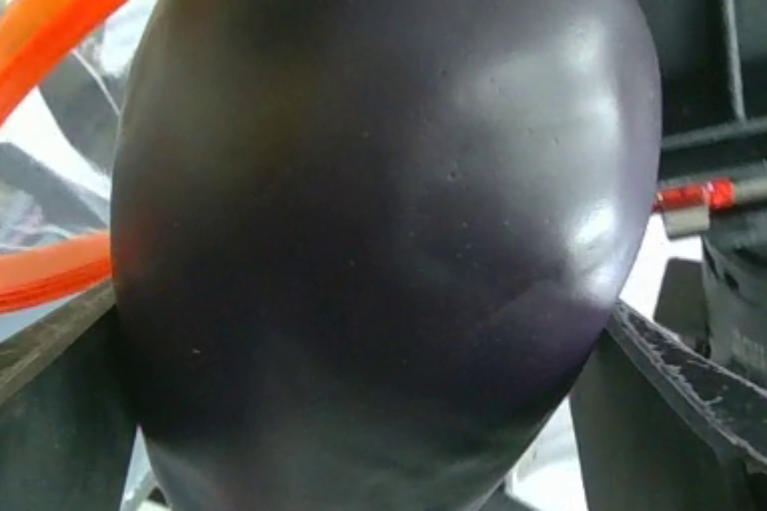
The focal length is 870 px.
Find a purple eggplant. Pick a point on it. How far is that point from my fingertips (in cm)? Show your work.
Where the fingertips would meet: at (359, 295), depth ≈ 14.8 cm
Purple eggplant: at (393, 127), depth ≈ 9.3 cm
Ahead = object depth - fingertip depth = 9.3 - 14.8 = -5.5 cm
Right of the fingertips ≈ 0.6 cm
Down from the fingertips ≈ -2.7 cm
Distance = sqrt(ahead^2 + right^2 + down^2) = sqrt((-5.5)^2 + 0.6^2 + (-2.7)^2) = 6.2 cm
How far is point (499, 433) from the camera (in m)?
0.11
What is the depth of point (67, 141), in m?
0.33
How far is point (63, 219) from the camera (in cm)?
33.5
